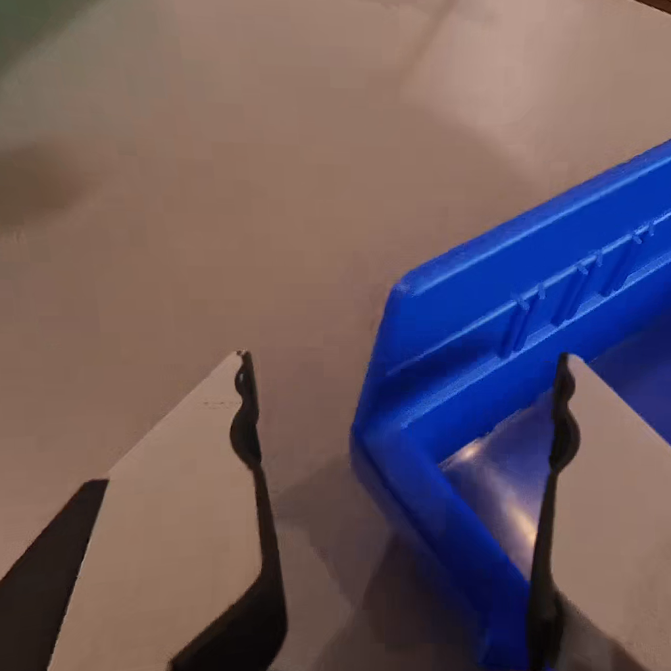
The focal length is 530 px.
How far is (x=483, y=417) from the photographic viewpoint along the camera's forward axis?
0.183 m

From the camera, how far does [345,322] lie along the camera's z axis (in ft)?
0.761

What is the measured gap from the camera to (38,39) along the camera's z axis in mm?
346

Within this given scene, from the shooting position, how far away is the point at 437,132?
30.5cm

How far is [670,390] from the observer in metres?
0.207

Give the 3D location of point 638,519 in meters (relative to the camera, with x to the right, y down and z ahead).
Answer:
(0.047, 0.029, 0.073)

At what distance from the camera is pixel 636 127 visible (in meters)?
0.309

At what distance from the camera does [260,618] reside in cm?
6.7

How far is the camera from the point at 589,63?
0.344m

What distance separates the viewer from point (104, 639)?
2.54 inches

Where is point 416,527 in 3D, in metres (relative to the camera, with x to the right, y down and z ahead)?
(0.022, 0.051, 0.132)
